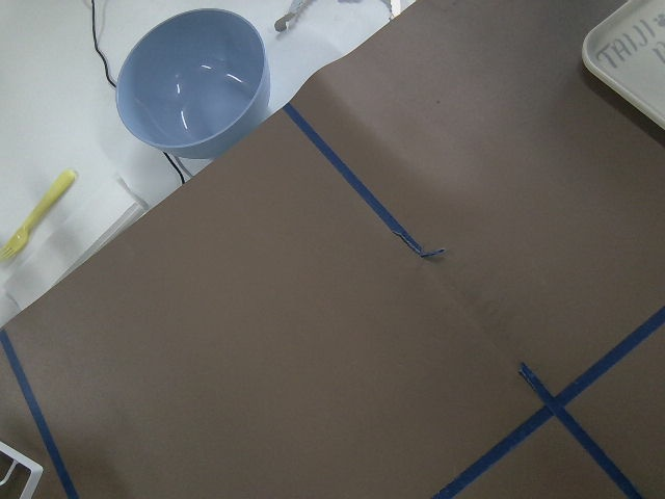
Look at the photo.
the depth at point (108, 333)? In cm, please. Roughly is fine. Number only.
50
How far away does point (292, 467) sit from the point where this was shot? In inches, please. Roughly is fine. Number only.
17
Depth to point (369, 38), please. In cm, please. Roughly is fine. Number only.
54
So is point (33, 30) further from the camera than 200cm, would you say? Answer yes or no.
No.
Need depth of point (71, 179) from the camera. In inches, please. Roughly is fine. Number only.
27
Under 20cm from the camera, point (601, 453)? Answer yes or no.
No.
